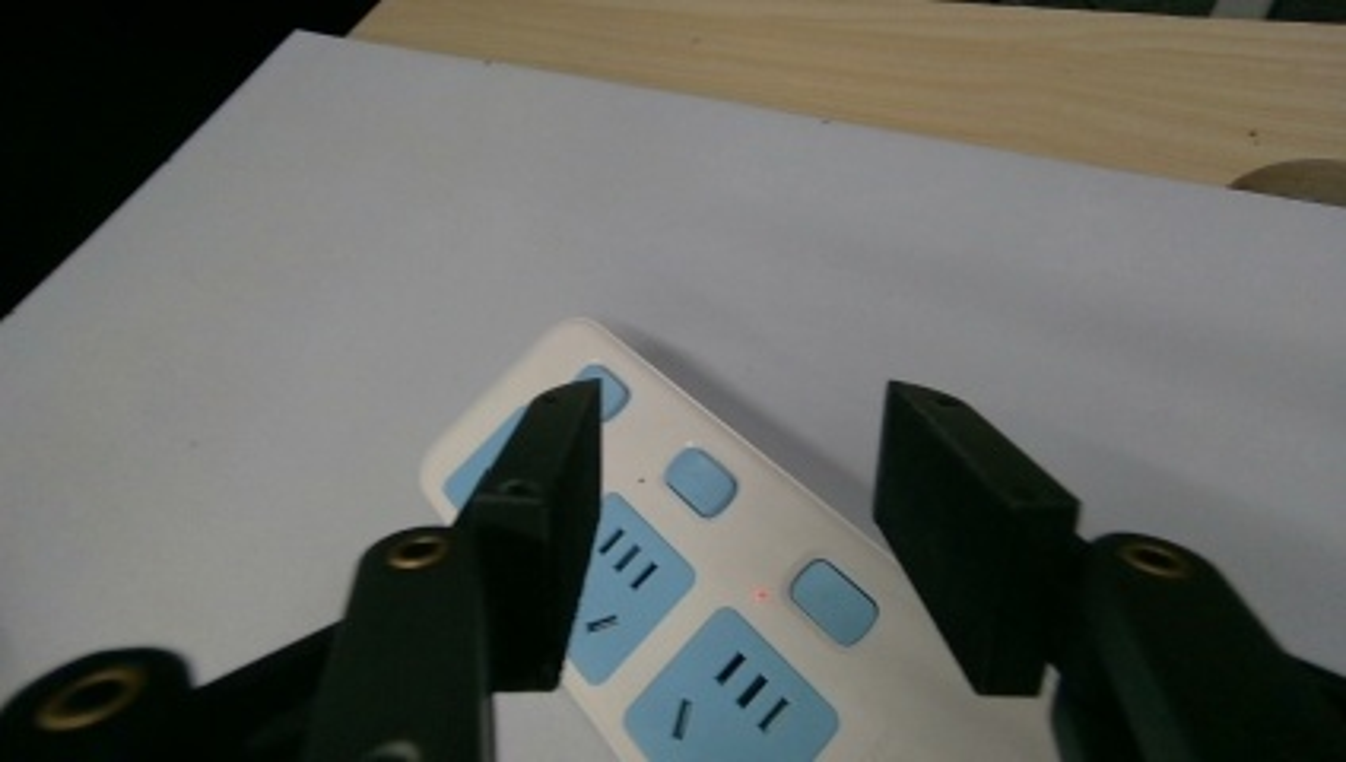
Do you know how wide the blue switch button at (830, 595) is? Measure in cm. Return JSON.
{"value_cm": 1.1}
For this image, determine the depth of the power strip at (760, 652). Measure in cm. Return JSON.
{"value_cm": 14.4}
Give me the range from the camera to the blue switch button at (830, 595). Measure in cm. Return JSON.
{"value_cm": 14.5}
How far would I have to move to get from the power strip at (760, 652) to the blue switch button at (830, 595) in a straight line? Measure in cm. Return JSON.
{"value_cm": 1.9}
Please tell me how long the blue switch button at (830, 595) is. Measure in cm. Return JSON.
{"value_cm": 1.8}
